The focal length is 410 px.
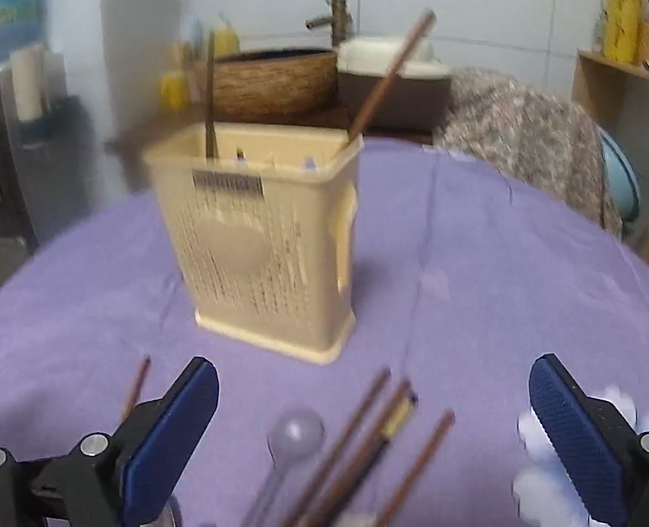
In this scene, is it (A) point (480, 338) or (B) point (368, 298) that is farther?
(B) point (368, 298)

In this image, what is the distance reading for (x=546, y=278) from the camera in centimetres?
36.1

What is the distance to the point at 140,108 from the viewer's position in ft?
3.33

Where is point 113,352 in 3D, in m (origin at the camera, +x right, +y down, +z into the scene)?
(-0.185, 0.078, 0.314)

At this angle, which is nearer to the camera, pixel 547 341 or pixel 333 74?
pixel 547 341

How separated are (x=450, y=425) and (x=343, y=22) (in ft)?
3.53

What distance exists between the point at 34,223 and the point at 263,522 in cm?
98.8

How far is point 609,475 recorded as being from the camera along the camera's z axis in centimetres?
5.9

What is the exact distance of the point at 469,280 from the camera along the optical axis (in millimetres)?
370

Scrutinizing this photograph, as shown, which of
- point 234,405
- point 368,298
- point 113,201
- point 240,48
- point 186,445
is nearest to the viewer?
point 186,445

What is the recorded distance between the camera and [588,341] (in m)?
0.29

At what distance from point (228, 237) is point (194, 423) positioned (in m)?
0.18

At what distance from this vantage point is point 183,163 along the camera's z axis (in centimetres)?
24.2

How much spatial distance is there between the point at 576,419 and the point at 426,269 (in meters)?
0.32

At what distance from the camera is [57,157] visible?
889 millimetres

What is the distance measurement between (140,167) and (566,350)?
3.371 ft

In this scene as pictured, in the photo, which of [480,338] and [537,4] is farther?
[537,4]

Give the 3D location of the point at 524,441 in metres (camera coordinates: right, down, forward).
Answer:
(0.130, 0.122, 0.229)

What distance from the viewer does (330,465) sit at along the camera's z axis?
0.757 ft

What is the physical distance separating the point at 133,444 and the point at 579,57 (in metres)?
1.37

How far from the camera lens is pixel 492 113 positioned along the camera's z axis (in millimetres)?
726

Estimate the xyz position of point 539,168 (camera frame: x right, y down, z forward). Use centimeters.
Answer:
(44.4, -19.7, 74.4)

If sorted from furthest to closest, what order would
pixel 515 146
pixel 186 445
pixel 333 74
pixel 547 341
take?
pixel 333 74 > pixel 515 146 > pixel 547 341 > pixel 186 445
